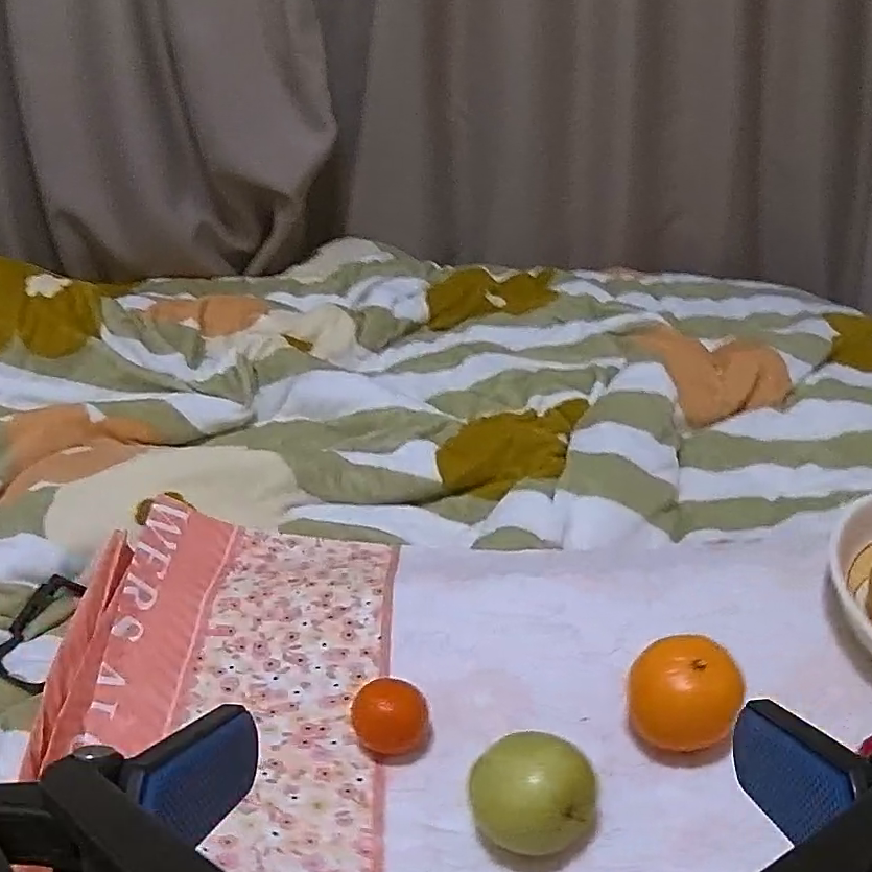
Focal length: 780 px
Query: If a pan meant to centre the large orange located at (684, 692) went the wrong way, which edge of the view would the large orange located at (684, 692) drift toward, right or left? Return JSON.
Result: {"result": "right"}
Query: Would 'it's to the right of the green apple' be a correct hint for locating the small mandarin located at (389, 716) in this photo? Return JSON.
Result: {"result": "no"}
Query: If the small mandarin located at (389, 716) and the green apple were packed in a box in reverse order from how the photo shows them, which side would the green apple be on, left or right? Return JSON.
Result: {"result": "left"}
